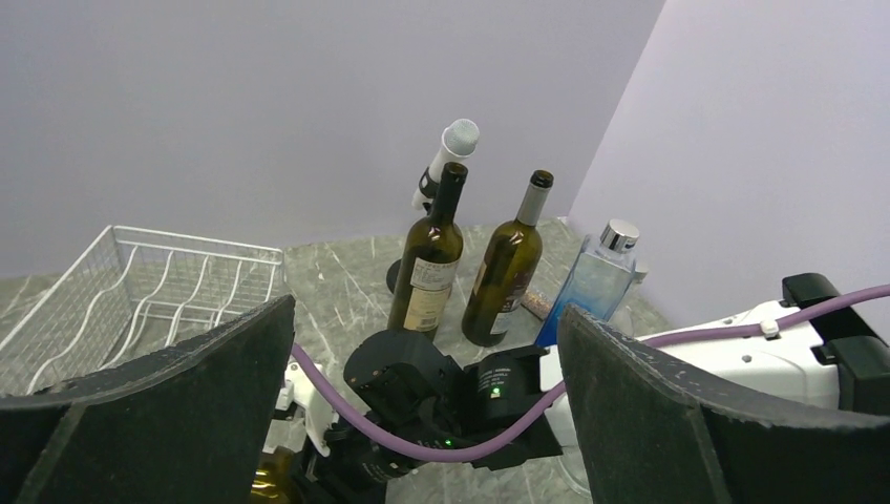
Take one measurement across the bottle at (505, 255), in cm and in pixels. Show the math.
True size ≈ 7.1 cm
Endpoints: (487, 248), (535, 267)
Apparent size = √((535 - 487)² + (267 - 248)²) = 52 px
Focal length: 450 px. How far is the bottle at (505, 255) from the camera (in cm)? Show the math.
Depth = focal length × true size / apparent size = 450 × 7.1 / 52 = 61.4 cm
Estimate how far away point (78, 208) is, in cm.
61.1
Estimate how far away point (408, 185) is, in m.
0.846
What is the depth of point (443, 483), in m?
0.532
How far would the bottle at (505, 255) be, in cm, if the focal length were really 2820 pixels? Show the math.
Depth = focal length × true size / apparent size = 2820 × 7.1 / 52 = 385.0 cm
